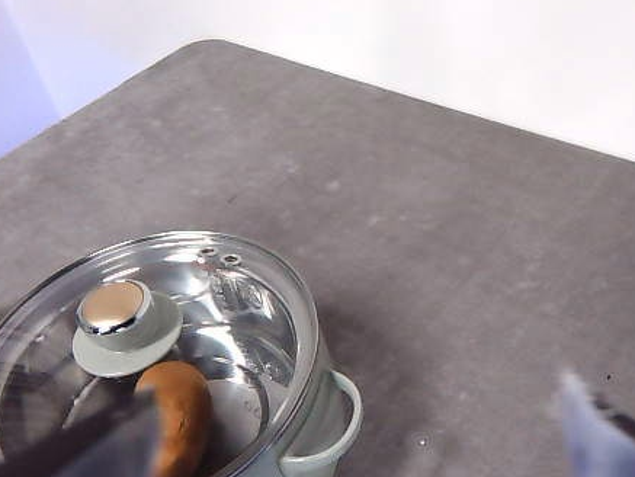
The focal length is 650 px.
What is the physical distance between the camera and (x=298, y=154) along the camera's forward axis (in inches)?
32.13

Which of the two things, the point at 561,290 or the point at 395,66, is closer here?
the point at 561,290

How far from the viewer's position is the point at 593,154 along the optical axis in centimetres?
73.8

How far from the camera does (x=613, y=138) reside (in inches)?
28.51

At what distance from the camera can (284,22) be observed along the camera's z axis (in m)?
0.95

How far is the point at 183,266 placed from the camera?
52.0 cm

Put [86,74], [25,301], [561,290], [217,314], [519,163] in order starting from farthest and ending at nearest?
1. [86,74]
2. [519,163]
3. [561,290]
4. [217,314]
5. [25,301]

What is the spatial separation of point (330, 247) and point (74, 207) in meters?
0.32

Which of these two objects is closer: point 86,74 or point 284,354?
point 284,354

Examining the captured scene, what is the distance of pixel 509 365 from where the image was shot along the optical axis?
552 mm

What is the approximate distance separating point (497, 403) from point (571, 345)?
0.09m

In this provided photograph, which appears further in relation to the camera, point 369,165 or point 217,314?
point 369,165

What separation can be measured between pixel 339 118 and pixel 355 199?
166 millimetres

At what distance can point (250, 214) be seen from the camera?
0.75 meters

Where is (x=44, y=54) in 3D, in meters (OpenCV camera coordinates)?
(-0.569, -0.383, 1.452)

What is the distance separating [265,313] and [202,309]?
0.194 ft

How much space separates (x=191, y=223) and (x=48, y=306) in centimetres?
26.6

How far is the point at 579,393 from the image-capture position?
0.52 meters

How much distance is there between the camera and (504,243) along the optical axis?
2.154ft

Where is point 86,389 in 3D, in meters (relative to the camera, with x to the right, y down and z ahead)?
(-0.184, 0.121, 0.534)

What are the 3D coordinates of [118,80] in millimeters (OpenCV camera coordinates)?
(-388, -307, 1342)

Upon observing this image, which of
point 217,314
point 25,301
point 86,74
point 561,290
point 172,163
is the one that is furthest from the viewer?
point 86,74

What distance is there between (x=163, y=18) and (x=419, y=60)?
0.49m
